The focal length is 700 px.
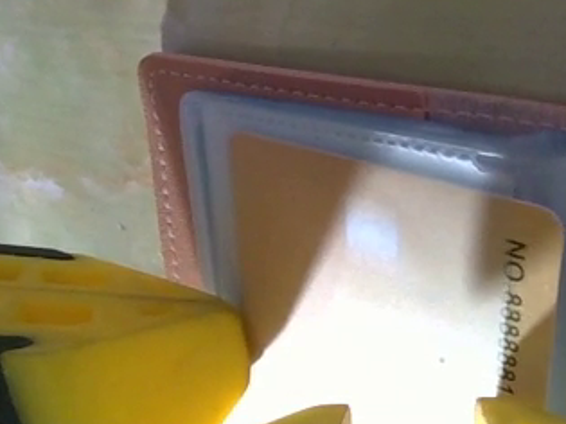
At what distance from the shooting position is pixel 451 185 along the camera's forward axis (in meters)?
0.084

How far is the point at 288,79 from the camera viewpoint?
4.35 inches

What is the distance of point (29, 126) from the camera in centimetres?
16.9

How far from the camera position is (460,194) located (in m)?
0.083

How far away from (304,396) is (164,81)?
6.0 centimetres

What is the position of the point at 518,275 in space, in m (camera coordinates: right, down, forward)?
(0.028, 0.008, 0.081)

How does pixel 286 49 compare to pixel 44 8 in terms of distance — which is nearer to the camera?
pixel 286 49

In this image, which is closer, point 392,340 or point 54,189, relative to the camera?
point 392,340

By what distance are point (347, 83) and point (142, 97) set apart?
48 mm

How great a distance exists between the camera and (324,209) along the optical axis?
0.100 m

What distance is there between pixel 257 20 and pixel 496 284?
5.8 centimetres

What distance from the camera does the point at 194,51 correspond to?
4.91 inches

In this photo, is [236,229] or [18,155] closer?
[236,229]

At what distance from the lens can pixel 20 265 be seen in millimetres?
126

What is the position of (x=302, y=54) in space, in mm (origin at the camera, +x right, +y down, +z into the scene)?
(3, -25, 109)

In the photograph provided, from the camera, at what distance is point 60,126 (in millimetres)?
161

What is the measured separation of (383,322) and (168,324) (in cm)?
3.2
